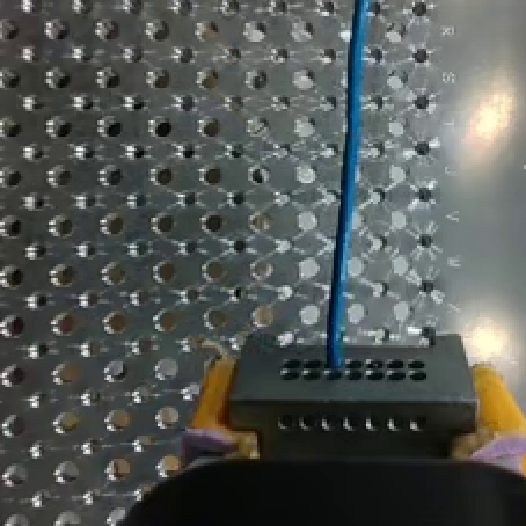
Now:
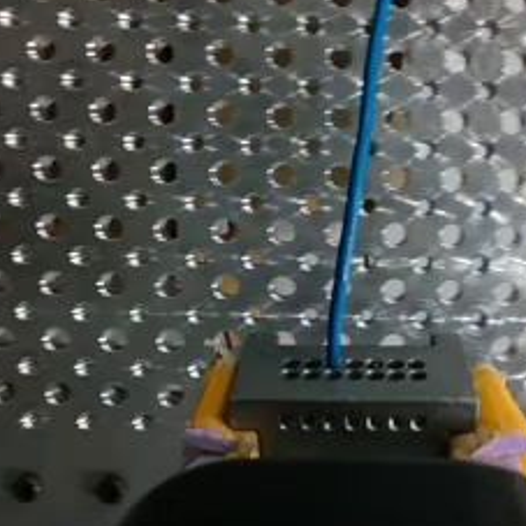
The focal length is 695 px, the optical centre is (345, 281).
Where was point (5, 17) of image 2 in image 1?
out of view
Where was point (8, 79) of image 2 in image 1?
out of view
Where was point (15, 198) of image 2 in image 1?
out of view
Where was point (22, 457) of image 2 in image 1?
out of view
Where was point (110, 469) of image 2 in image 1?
out of view
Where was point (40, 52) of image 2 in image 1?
out of view
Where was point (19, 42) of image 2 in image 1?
out of view
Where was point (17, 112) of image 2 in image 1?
out of view
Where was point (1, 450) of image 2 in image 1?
out of view
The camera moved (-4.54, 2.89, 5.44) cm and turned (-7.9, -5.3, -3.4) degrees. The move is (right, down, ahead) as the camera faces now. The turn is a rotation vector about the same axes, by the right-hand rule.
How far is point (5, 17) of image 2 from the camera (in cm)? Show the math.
Same point in image 1: out of view, so can't triangulate
Estimated depth ≈ 23.5 cm
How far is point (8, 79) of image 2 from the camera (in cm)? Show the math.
Same point in image 1: out of view, so can't triangulate
Estimated depth ≈ 23.8 cm
